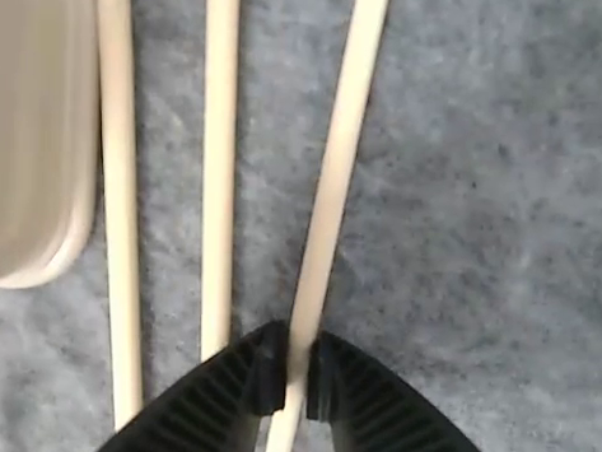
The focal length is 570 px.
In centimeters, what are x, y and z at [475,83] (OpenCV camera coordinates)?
(3.1, -2.6, 10.3)

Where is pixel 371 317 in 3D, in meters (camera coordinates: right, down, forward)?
(0.014, 0.018, 0.114)

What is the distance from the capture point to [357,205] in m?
0.110

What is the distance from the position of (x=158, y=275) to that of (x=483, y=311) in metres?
0.066

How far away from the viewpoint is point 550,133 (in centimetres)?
10.3

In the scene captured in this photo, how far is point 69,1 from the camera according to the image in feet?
0.344

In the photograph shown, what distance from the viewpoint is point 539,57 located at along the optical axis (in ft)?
0.331

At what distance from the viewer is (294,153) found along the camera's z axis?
0.362 ft

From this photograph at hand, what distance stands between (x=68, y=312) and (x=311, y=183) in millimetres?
58

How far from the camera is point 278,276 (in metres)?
0.115

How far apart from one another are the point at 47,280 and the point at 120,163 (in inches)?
1.21

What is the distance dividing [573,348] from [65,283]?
0.104 m

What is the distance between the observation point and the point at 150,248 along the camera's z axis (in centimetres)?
11.8

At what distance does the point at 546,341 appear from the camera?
110 mm

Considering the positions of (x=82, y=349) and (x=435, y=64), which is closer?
(x=435, y=64)

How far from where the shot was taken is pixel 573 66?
100mm

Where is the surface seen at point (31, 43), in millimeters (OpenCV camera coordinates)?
(-43, -29, 97)

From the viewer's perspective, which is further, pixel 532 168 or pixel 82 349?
pixel 82 349

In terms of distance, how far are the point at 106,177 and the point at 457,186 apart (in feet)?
0.220
